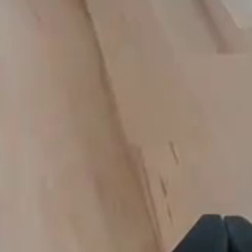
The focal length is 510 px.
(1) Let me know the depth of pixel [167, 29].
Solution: 32.0 centimetres
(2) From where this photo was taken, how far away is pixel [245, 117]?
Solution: 27.0 centimetres
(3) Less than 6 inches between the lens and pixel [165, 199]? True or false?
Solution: false
